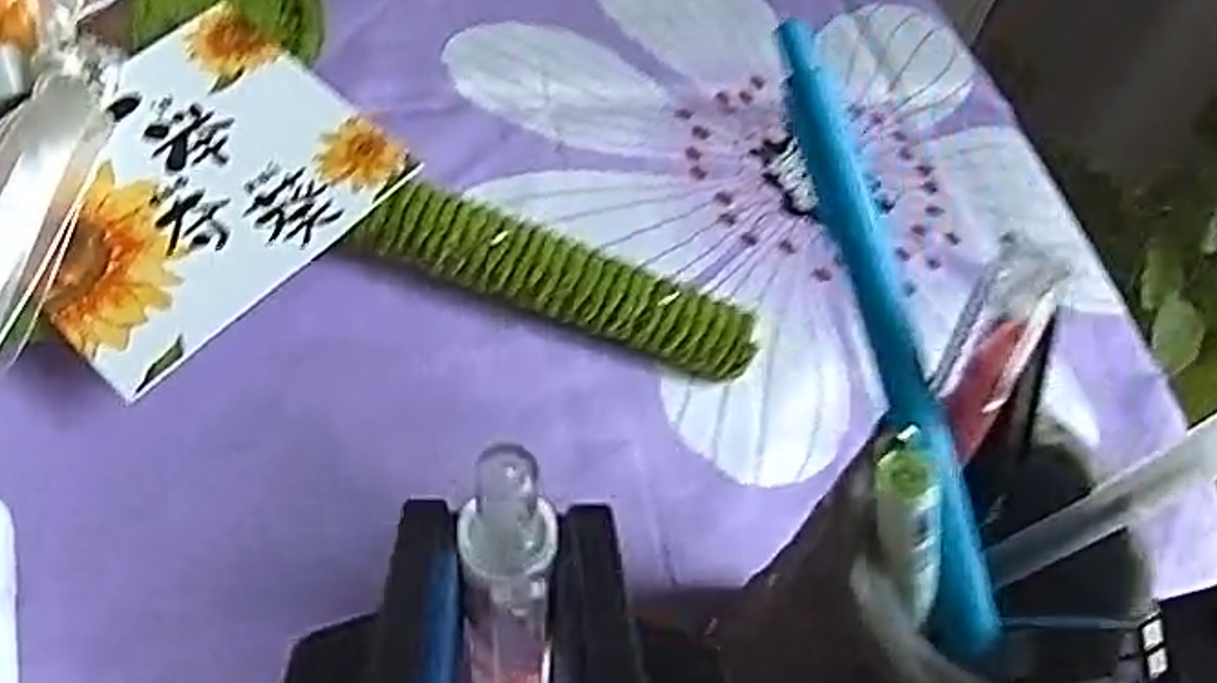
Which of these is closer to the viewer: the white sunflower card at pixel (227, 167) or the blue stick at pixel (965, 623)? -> the blue stick
